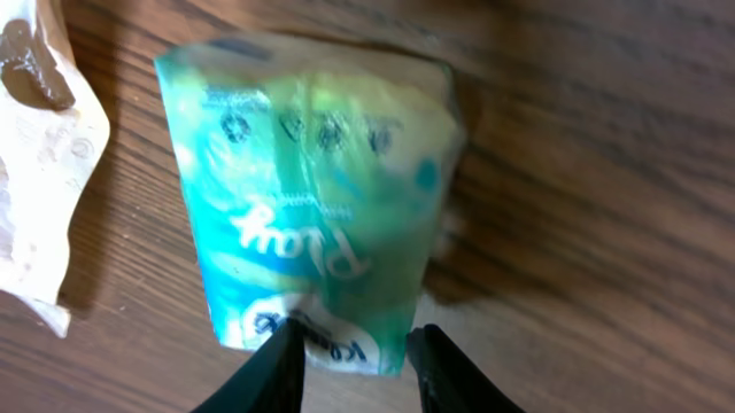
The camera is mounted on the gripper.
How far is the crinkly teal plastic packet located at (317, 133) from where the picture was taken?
68 millimetres
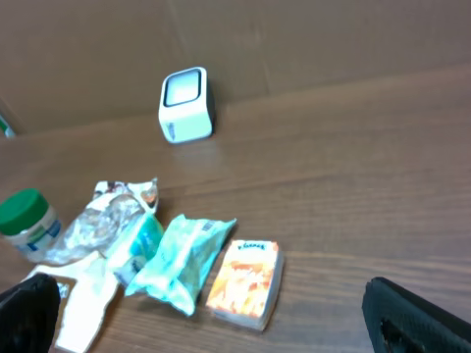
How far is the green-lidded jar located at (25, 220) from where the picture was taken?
391 millimetres
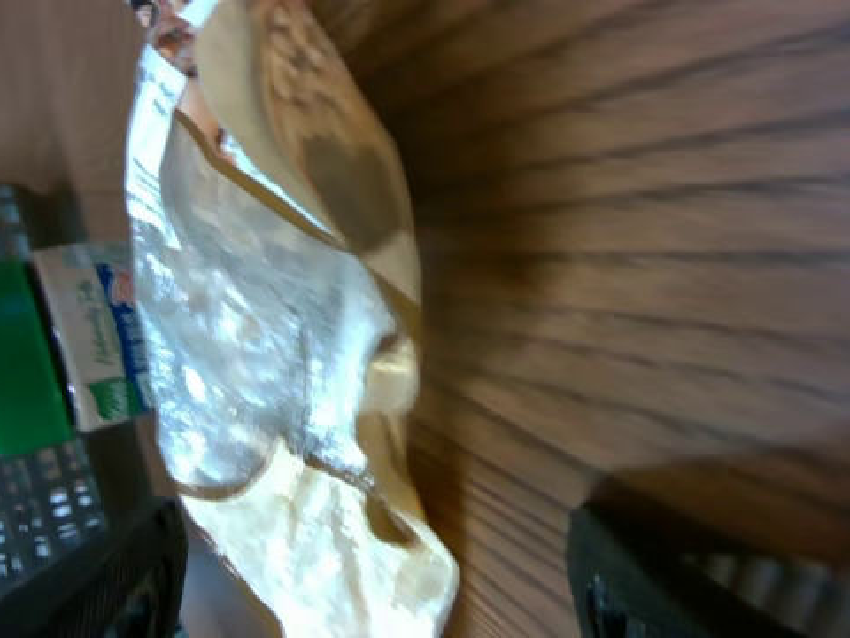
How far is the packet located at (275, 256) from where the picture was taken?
113 millimetres
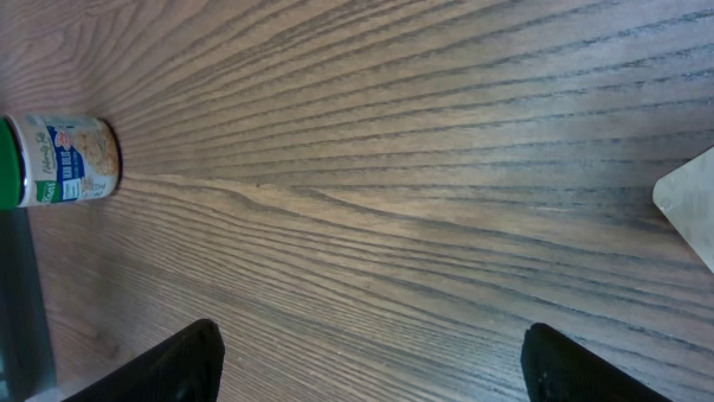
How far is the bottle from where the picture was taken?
269 millimetres
